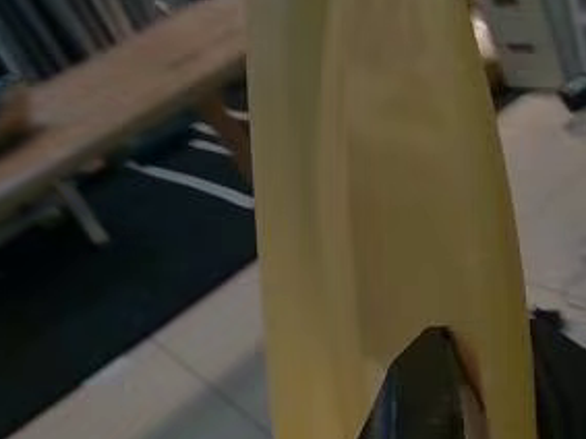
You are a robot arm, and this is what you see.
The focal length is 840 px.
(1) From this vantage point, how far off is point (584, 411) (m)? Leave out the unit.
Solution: 0.078
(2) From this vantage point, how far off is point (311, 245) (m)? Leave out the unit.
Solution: 0.190
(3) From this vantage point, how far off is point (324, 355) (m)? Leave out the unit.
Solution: 0.189
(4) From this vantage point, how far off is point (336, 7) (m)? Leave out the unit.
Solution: 0.155
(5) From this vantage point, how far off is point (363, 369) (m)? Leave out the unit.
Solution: 0.173
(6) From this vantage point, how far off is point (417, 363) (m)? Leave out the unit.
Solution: 0.090
